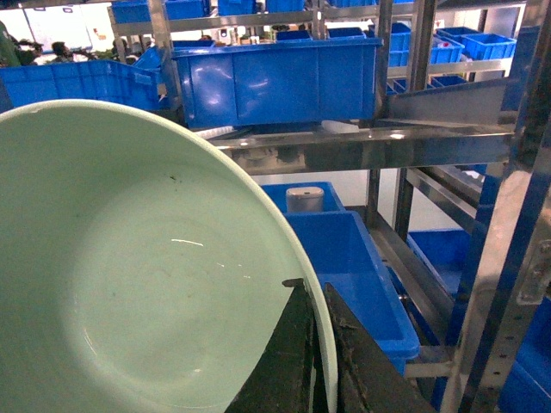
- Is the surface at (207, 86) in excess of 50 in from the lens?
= No
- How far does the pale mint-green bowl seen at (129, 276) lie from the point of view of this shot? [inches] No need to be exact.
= 5
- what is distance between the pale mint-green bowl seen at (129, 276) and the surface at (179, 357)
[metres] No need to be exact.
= 0.03
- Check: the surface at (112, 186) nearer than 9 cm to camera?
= No
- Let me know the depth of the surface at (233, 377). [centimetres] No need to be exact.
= 11
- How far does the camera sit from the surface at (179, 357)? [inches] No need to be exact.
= 5
